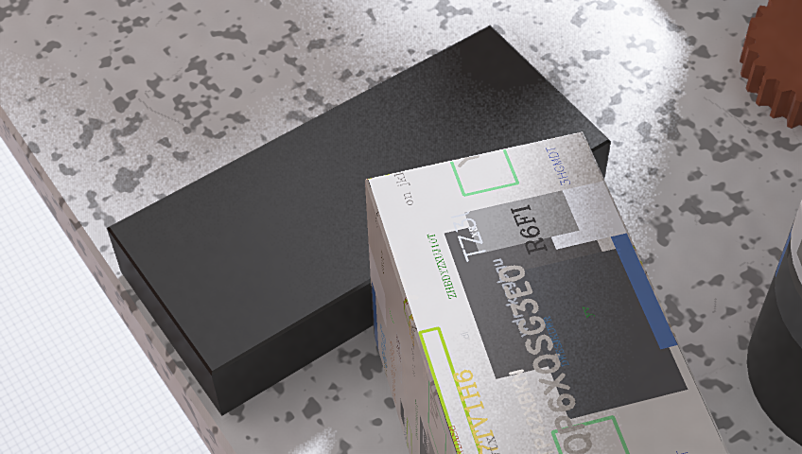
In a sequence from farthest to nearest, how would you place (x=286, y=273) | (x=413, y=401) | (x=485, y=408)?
(x=286, y=273) → (x=413, y=401) → (x=485, y=408)

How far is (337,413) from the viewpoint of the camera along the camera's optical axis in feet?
1.285

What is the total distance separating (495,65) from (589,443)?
0.171 m

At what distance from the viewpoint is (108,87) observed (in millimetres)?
468

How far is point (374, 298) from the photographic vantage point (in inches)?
15.02

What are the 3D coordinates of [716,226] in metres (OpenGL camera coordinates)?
(0.100, 0.000, -0.429)

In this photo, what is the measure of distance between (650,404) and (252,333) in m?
0.123

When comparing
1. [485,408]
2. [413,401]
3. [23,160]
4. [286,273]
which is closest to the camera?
[485,408]

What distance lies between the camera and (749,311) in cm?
41.0

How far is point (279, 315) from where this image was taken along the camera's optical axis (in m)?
0.382

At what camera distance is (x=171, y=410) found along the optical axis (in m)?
1.385

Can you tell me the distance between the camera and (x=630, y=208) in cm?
43.4

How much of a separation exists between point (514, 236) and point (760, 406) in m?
0.108

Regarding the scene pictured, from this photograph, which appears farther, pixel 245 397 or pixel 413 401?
pixel 245 397

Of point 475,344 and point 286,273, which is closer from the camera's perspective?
point 475,344

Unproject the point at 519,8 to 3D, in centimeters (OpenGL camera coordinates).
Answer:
(4.3, 7.9, -48.8)

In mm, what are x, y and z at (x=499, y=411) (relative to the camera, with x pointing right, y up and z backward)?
(22, -42, -304)

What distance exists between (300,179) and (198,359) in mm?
67

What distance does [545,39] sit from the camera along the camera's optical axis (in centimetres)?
47.8

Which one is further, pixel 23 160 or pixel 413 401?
pixel 23 160

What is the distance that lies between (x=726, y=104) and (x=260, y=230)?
0.555ft

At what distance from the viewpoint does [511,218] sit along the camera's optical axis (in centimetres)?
33.6

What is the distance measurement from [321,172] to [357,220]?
2.2cm
